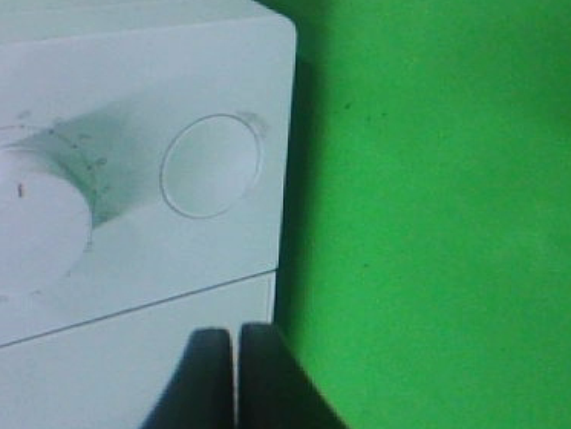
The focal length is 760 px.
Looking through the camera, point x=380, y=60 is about 8.8in away.
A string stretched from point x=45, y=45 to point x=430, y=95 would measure 4.0in.
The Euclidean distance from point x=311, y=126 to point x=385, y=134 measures 1.6in.
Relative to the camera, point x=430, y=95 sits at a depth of 8.1in.
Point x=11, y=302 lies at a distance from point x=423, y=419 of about 4.9in.
